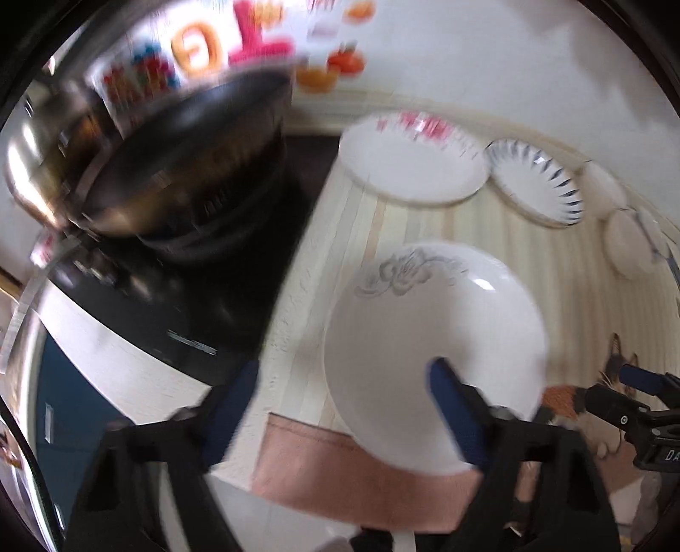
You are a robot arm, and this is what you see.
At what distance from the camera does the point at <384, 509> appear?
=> Roughly 16.9 cm
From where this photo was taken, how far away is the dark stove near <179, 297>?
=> Roughly 27.1 cm
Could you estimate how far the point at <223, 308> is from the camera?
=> Roughly 26.1 cm
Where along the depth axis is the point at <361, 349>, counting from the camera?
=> Roughly 23.3 cm
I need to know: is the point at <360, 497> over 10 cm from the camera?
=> Yep
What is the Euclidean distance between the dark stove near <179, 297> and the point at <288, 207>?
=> Roughly 17.6 cm
